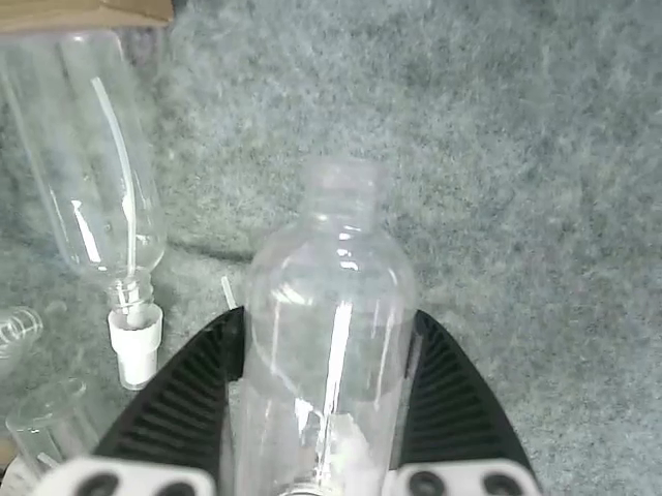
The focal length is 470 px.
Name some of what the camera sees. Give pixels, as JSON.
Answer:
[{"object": "clear open-necked bottle", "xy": [329, 311]}]

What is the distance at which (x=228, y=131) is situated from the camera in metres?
0.201

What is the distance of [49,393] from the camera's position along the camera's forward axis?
24.5 cm

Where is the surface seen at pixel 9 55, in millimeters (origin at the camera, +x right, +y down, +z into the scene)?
(-138, -81, 193)

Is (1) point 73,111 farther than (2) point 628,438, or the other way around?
(2) point 628,438

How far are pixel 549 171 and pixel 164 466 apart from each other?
187 millimetres

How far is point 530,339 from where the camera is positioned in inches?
9.09

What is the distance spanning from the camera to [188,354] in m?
0.109

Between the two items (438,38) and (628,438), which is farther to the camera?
(628,438)

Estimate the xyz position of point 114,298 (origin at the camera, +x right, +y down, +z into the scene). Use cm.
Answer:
(-11.0, 2.4, 22.6)

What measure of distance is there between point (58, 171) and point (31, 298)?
0.219 ft

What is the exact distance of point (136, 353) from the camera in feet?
0.728

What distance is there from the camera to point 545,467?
255 millimetres

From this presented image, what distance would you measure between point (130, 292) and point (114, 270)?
0.013m

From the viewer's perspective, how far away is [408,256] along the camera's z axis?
218mm

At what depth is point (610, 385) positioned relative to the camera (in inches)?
9.38

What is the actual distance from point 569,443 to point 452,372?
0.188 m
